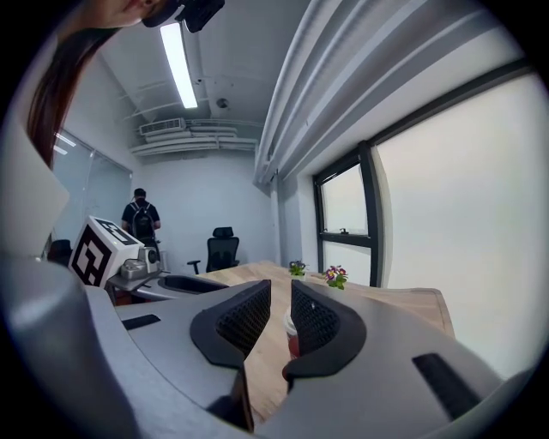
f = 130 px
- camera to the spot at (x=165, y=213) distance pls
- I'd estimate 2.20 m.
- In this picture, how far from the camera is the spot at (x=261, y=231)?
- Maybe 2.77 m.
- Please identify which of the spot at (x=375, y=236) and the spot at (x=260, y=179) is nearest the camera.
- Pretty sure it's the spot at (x=375, y=236).
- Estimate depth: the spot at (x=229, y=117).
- Around 2.20 m.
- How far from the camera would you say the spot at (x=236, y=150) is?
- Estimated at 2.73 m.
